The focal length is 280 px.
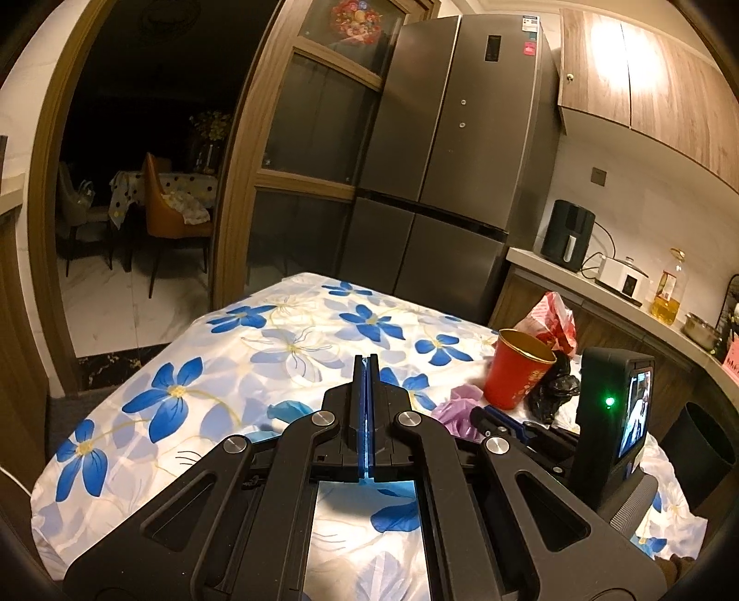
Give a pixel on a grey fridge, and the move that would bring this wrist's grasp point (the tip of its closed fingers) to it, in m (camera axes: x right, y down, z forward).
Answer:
[462, 161], offset (0.340, -0.507, 0.753)

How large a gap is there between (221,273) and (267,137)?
0.55 meters

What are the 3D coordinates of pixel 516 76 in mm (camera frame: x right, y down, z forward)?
(530, -774, 663)

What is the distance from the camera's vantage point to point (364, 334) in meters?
0.39

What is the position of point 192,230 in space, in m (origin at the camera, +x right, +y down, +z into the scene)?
(-1.034, -0.376, 1.412)

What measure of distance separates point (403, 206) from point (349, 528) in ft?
3.58

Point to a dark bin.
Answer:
[706, 444]

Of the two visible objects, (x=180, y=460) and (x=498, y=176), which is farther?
(x=498, y=176)

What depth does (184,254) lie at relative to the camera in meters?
2.10

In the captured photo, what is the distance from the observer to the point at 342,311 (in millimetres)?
435

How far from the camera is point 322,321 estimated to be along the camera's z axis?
38.4cm

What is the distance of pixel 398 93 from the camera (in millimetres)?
1013

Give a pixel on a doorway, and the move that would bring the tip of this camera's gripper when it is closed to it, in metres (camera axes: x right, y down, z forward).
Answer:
[138, 208], offset (-1.584, -0.628, 1.275)

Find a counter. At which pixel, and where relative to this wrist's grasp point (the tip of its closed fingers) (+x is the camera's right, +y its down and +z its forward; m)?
[522,257], offset (0.558, -0.168, 0.765)

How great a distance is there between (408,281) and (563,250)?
717 millimetres

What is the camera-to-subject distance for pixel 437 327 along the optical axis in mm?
477

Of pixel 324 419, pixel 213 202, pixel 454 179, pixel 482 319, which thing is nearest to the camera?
pixel 324 419

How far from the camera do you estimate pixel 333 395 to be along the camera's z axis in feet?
0.32

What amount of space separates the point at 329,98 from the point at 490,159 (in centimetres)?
73.3

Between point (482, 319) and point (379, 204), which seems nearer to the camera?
point (482, 319)

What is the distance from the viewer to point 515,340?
31.8 centimetres
